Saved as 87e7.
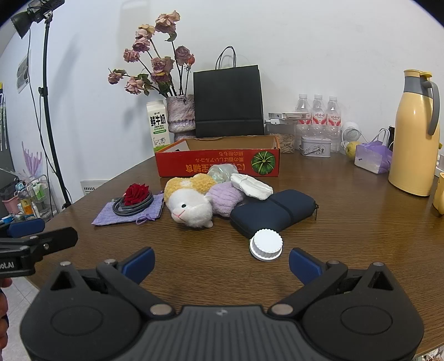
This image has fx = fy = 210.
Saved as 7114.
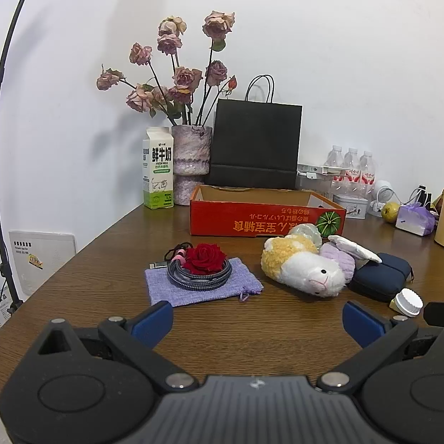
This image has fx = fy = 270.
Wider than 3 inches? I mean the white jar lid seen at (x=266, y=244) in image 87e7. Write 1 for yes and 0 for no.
0
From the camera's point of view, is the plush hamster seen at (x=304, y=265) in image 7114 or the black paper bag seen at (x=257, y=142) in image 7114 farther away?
The black paper bag
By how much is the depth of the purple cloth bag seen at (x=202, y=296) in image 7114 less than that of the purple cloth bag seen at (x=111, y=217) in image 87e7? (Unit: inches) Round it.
2 inches
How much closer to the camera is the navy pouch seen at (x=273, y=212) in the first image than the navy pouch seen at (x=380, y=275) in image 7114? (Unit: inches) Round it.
2 inches
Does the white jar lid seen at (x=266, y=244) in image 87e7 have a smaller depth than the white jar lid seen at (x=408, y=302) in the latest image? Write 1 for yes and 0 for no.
1
